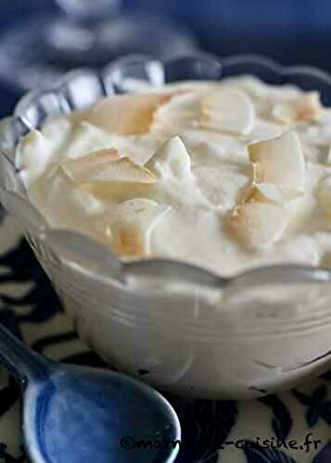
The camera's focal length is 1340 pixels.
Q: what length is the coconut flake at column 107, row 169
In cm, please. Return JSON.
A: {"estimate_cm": 2.7}
